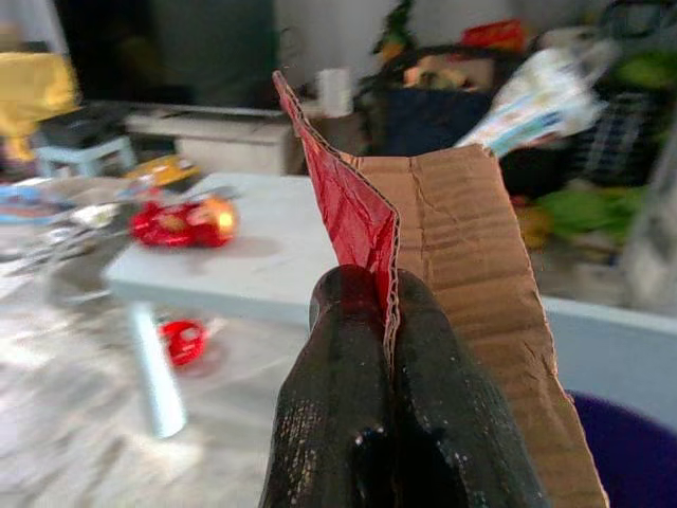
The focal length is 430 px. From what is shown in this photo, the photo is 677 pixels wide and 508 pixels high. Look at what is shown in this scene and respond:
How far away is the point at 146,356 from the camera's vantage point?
2.885 ft

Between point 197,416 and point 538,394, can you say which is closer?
point 538,394

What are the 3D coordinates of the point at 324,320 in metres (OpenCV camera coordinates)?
(-0.003, 0.012, 0.075)

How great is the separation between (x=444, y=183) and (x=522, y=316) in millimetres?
54

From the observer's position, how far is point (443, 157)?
15.5cm

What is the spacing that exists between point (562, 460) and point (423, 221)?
0.076 m

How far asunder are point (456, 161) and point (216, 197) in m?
0.738

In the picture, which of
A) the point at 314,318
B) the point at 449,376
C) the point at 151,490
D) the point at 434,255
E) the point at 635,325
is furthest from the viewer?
the point at 151,490

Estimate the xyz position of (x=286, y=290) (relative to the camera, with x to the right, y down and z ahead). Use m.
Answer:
(-0.098, 0.064, 0.752)

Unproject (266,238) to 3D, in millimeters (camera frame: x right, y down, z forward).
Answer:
(-157, -31, 886)

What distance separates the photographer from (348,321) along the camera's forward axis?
7.2cm

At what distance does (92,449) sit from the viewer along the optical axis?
97.6 centimetres

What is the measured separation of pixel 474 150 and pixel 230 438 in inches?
39.98

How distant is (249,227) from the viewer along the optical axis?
3.015ft

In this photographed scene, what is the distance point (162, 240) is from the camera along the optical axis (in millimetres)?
825

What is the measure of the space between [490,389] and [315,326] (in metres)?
0.031

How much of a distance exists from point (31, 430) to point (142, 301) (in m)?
0.535

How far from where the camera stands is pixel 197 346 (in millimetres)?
1188

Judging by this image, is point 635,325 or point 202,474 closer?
point 635,325

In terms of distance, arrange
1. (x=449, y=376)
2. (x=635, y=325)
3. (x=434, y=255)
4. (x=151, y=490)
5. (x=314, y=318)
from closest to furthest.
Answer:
(x=449, y=376) → (x=314, y=318) → (x=434, y=255) → (x=635, y=325) → (x=151, y=490)

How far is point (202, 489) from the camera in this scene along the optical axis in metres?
0.905

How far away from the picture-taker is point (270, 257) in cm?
83.1

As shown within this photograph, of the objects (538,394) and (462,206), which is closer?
(538,394)
